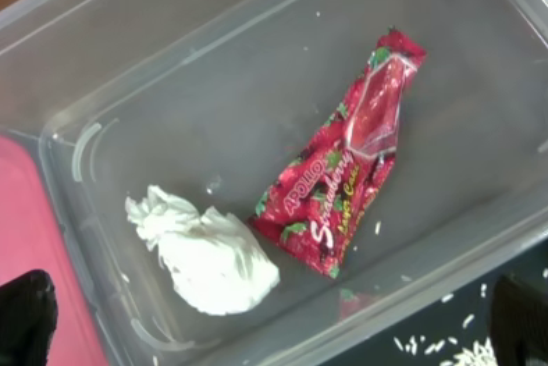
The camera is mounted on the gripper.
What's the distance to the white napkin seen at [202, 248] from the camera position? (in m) approximately 0.215 metres
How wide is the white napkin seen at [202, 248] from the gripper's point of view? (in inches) approximately 1.7 inches
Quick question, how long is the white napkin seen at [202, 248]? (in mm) approximately 76 millimetres
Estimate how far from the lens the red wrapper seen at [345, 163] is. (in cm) approximately 24.4 centimetres
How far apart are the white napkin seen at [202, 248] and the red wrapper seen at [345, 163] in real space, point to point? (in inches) approximately 3.4 inches
